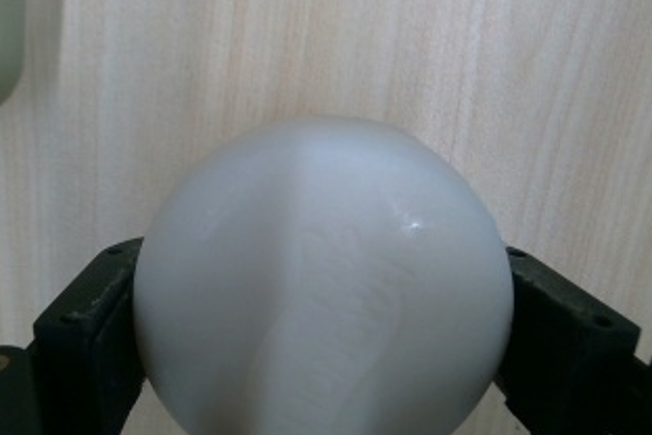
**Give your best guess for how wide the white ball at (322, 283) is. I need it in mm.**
62 mm

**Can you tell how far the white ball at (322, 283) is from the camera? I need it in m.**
0.068 m

